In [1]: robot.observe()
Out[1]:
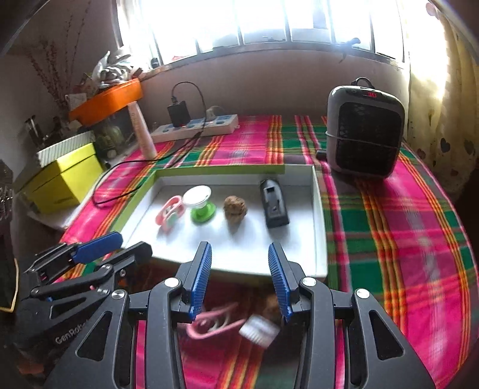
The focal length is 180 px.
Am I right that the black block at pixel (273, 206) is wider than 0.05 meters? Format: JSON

{"value": false}

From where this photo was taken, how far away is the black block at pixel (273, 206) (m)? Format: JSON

{"value_m": 0.202}

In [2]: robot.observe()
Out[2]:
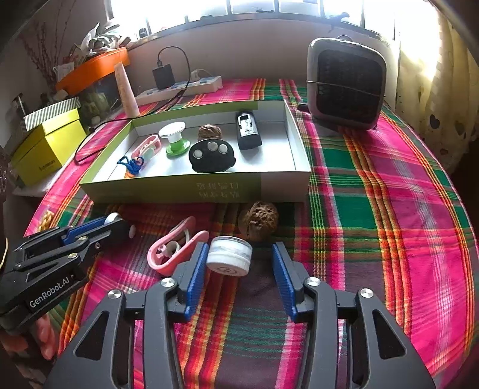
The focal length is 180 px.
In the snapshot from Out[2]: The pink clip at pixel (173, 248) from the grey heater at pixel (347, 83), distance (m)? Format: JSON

{"value_m": 0.274}

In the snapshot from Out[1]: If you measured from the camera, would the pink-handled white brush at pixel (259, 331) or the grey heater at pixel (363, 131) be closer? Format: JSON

{"value": "pink-handled white brush"}

